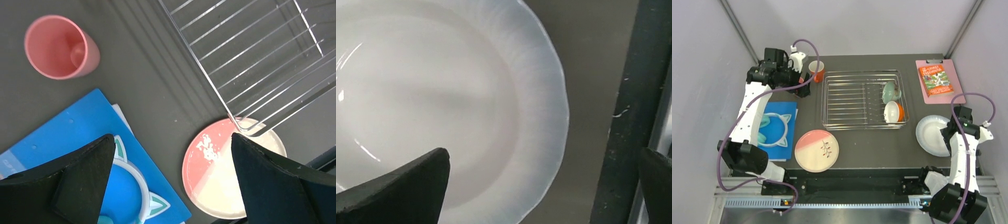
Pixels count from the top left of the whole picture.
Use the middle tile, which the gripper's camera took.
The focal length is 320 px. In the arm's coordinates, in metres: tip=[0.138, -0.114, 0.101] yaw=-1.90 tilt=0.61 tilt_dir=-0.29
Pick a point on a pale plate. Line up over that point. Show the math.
Pale plate: at (415, 99)
Where the gripper would land: (547, 119)
Error right in the image ≈ -0.095 m
Error up in the image ≈ 0.007 m
Image right, in the arm's axes = (cos(yaw), sin(yaw)) = (cos(-1.90), sin(-1.90)) = (-0.323, -0.946)
Image up, in the arm's axes = (-sin(yaw), cos(yaw)) = (0.946, -0.323)
Move = error right * image right + error up * image up = -0.095 * (-0.323, -0.946) + 0.007 * (0.946, -0.323) = (0.037, 0.088) m
Target = tip + move = (0.138, -0.114) + (0.037, 0.088) = (0.175, -0.026) m
Distance to move = sqrt(0.037^2 + 0.088^2) = 0.095 m
Lined up to begin with (within 0.02 m)? 0.095 >= 0.02, so no
